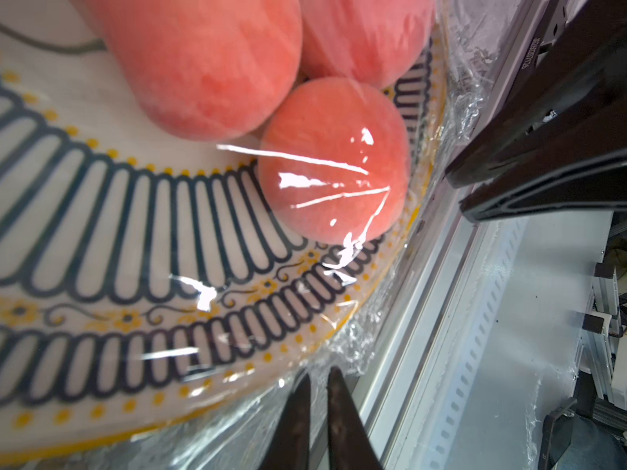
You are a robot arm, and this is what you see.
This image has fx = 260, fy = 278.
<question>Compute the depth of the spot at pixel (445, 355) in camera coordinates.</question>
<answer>207 millimeters</answer>
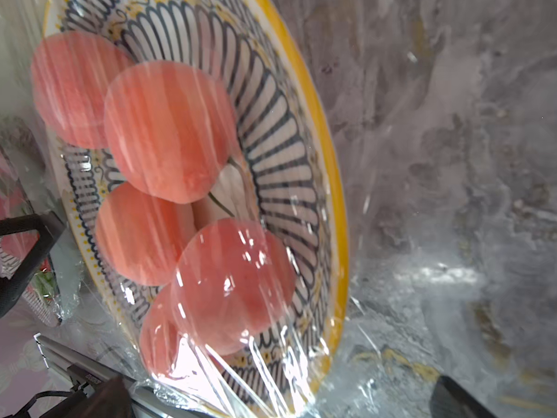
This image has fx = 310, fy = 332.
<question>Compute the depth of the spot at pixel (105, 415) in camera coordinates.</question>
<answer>82 millimeters</answer>
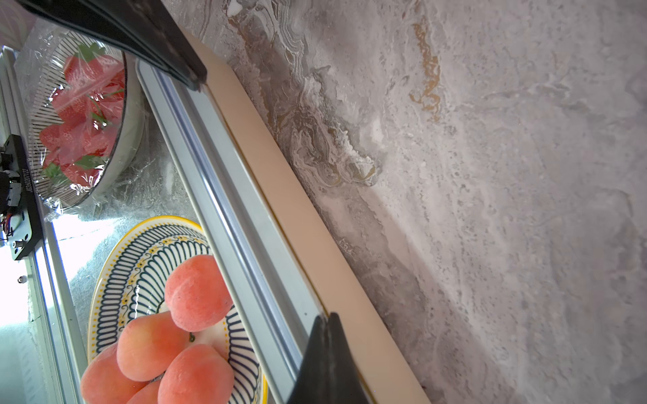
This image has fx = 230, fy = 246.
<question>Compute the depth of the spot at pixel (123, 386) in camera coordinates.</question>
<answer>189 millimeters</answer>
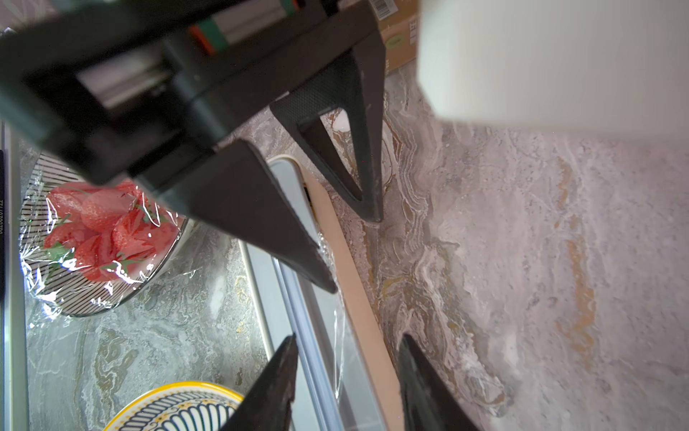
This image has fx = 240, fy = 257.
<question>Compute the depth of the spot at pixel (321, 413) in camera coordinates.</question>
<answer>115 millimeters</answer>
